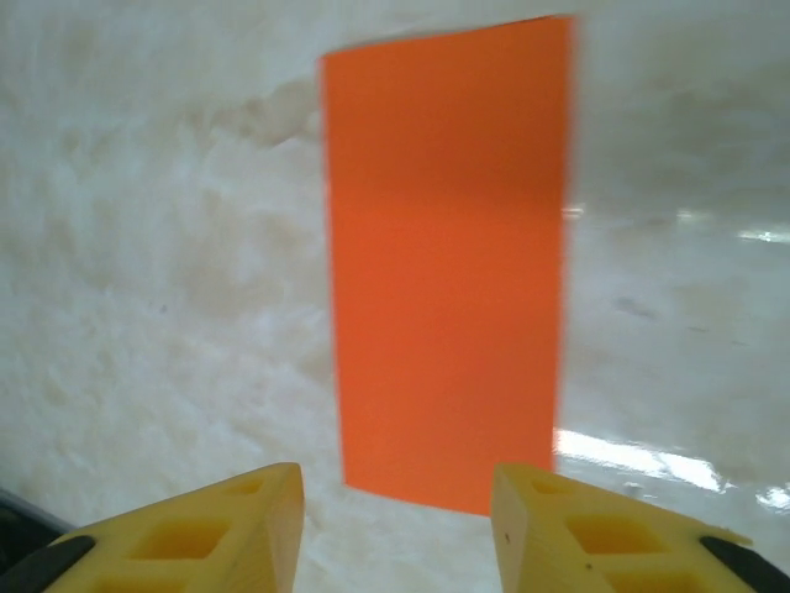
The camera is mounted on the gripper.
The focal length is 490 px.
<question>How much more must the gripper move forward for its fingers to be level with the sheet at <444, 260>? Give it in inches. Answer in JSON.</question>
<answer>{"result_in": 4.5}</answer>
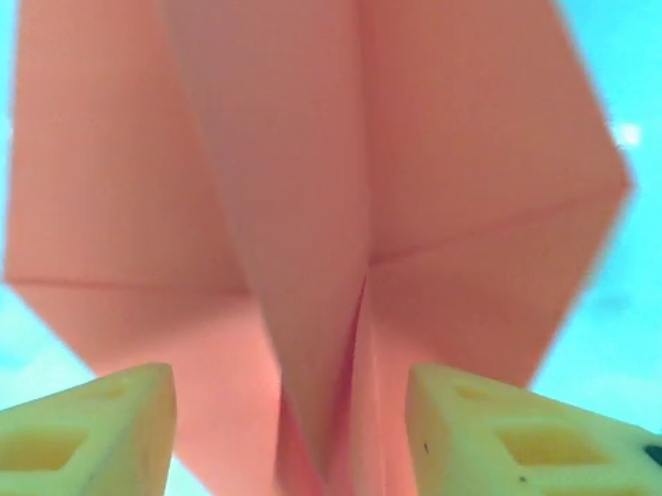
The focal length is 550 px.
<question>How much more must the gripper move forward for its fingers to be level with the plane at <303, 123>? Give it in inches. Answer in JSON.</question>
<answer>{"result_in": 1.2}</answer>
